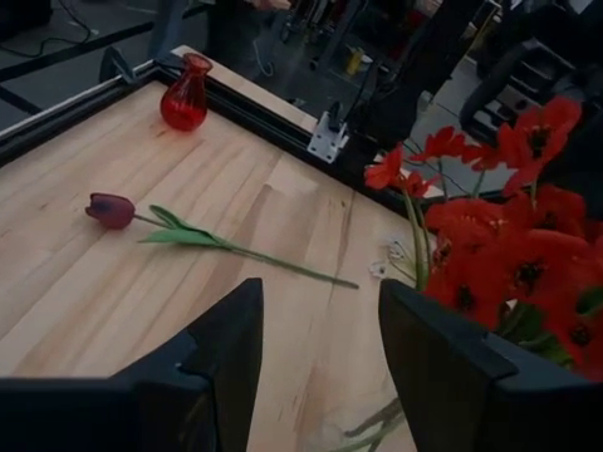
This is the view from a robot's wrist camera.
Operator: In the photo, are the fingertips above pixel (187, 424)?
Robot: yes
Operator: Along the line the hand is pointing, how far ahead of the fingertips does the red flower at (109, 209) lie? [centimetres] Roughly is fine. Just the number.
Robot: 31
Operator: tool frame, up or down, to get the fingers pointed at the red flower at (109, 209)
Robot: down
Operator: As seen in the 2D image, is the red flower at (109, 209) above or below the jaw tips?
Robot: above
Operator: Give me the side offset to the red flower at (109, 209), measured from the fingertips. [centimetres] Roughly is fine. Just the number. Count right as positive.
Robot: -20
